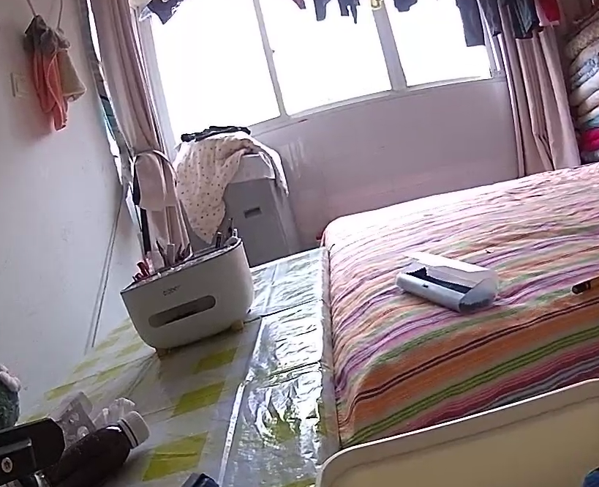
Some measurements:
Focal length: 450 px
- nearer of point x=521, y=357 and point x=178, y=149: Point x=521, y=357.
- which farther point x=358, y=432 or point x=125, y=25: Point x=125, y=25.
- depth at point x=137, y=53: 6.2 feet.
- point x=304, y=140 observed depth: 9.5 feet.
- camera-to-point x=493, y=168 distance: 9.3 feet.
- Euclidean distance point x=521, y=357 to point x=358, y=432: 0.5 feet.
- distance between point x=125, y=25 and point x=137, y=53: 0.5 feet.
